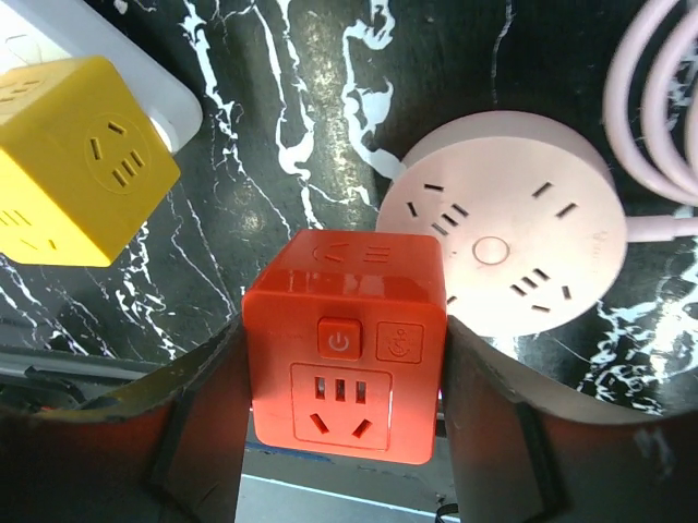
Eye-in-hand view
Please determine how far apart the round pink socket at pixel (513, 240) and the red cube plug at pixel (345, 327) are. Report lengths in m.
about 0.092m
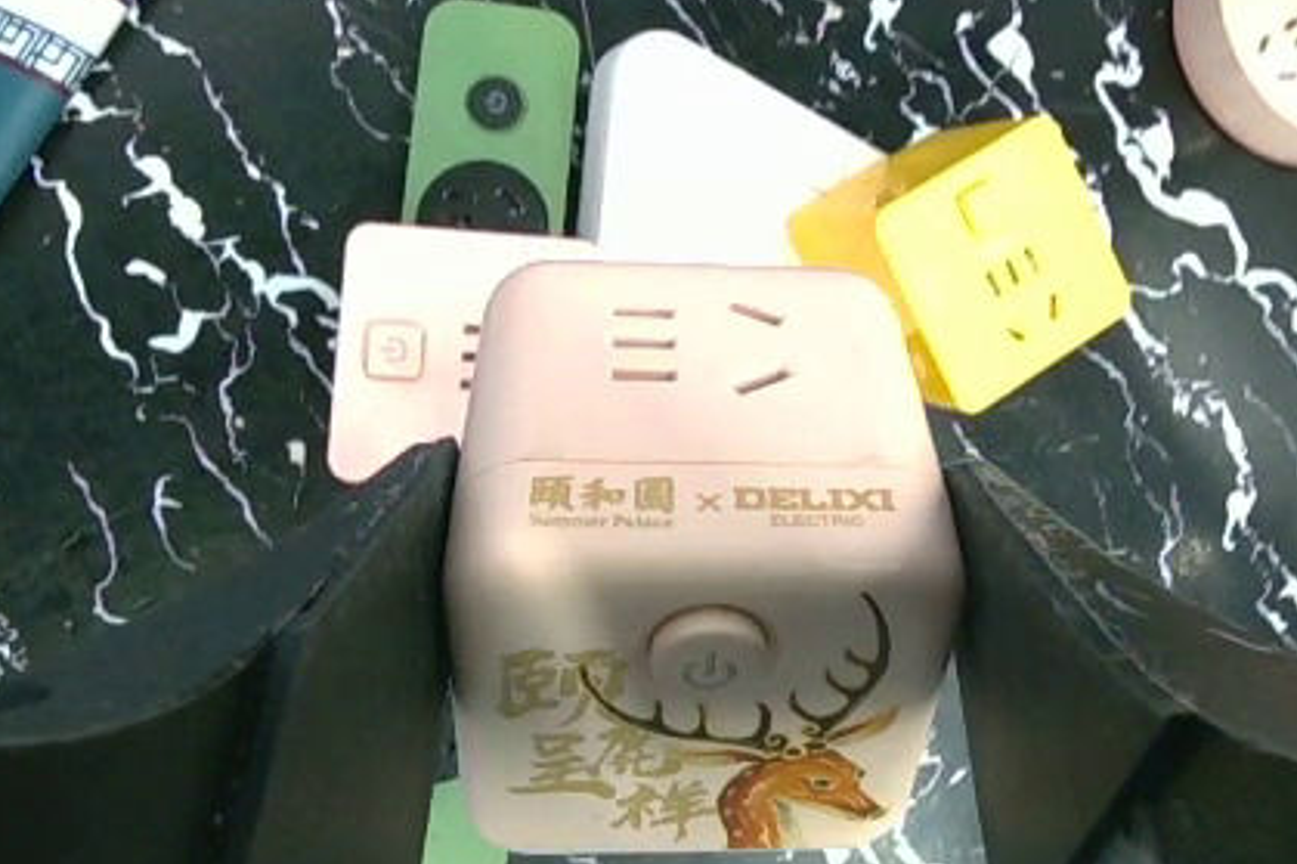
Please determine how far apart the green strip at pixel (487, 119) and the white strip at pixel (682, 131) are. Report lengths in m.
about 0.056m
